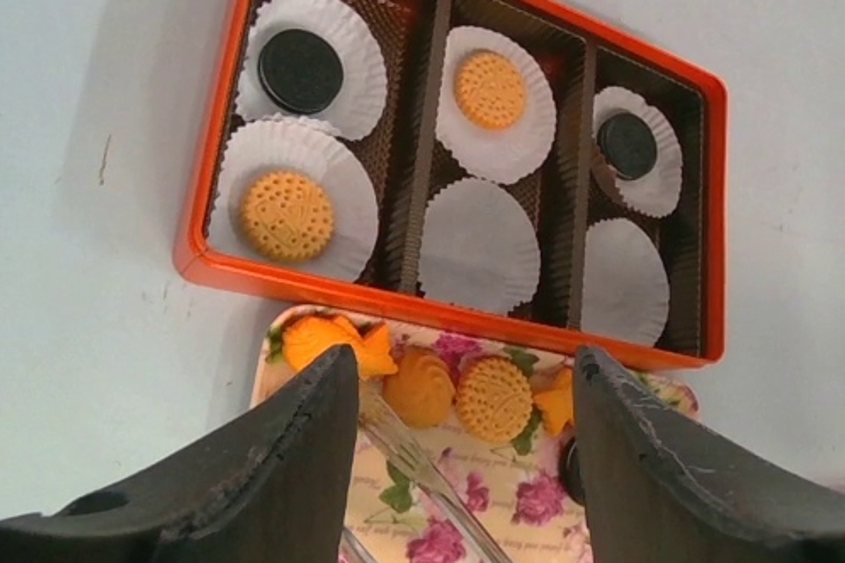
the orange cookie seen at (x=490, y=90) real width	0.049 m
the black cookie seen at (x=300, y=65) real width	0.044 m
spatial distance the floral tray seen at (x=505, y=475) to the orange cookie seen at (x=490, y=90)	0.231 m
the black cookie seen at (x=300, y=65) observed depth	0.393 m
